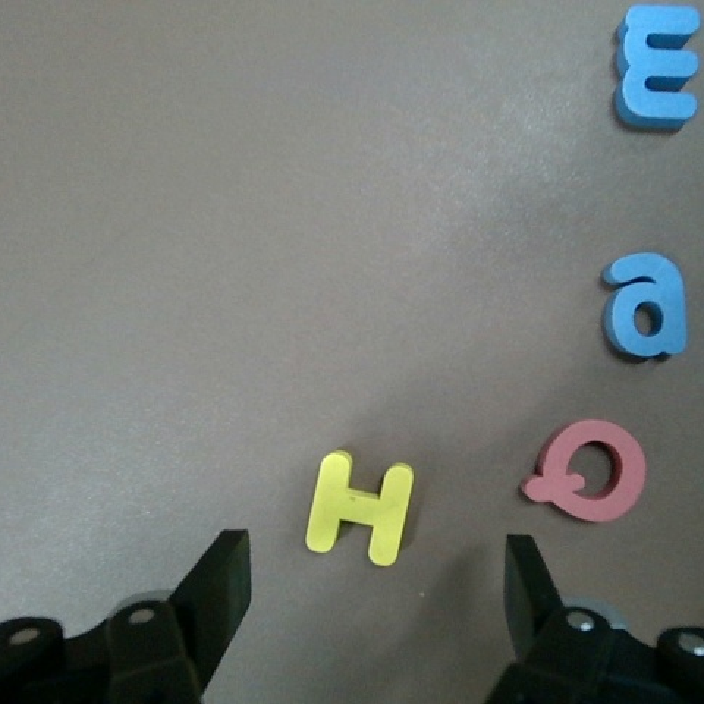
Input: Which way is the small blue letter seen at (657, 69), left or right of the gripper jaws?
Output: The answer is right.
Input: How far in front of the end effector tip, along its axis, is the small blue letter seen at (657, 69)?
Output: Around 3.1 cm to go.
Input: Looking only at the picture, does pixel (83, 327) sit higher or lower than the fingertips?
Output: In the picture, pixel (83, 327) appears higher than the fingertips.
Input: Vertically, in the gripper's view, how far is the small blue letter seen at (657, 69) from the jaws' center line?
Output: It's 15.3 cm up.
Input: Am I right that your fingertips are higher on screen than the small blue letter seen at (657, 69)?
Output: No.
